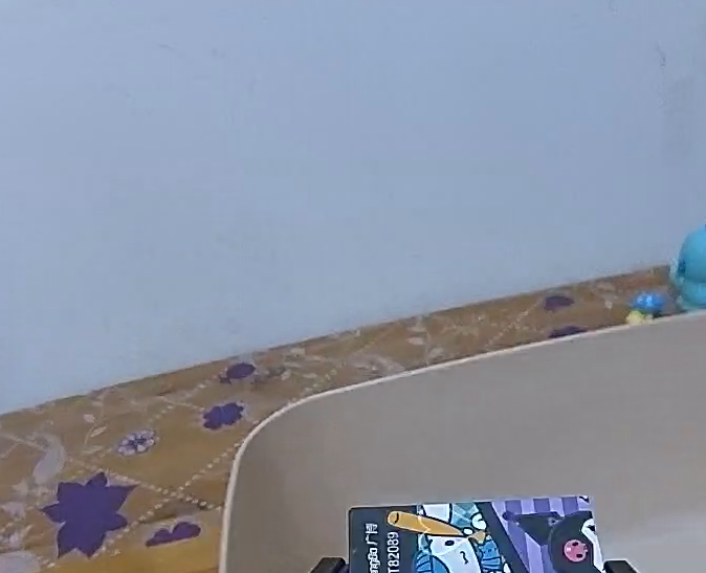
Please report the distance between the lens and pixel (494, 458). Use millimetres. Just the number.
323
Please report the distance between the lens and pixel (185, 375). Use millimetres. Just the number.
593
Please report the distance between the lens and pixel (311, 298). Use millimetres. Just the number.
602
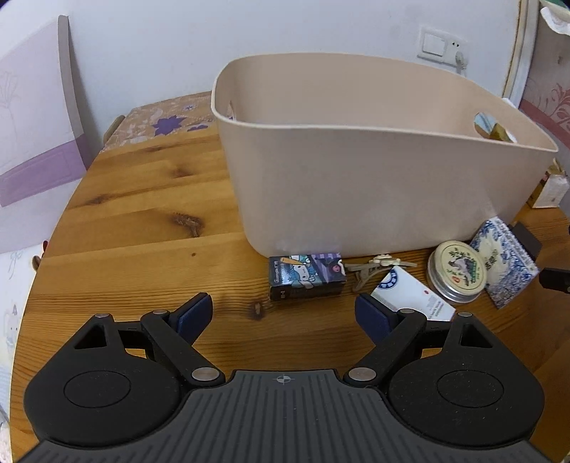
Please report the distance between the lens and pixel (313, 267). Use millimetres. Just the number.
177
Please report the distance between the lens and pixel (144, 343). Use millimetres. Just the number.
86
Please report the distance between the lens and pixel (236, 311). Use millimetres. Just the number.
182
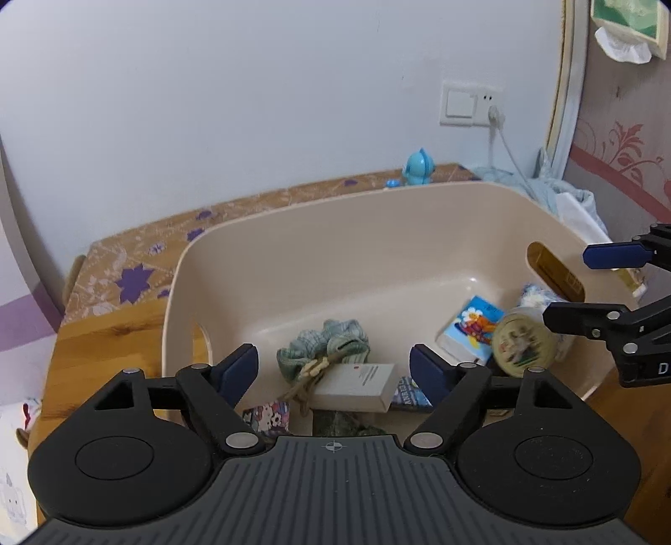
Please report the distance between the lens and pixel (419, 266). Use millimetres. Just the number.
307
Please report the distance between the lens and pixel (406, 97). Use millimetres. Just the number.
483
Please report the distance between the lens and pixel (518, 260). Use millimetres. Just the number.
272
